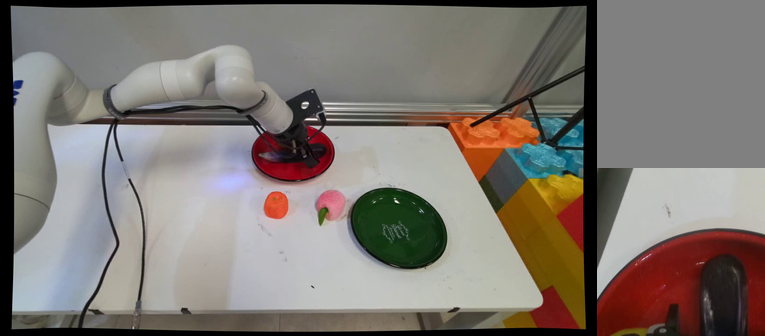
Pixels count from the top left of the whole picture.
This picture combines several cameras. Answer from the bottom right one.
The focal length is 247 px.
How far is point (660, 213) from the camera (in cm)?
27.1
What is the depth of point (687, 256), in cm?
23.2
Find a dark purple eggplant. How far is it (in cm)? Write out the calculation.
Pixel: (724, 295)
Endpoints: (700, 302), (747, 302)
Span in pixels = 747 - 700 = 47 px
Real span: about 3.9 cm
Distance from the camera = focal length * real span / span in pixels = 247 * 3.9 / 47 = 20.5 cm
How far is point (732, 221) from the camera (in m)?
0.25
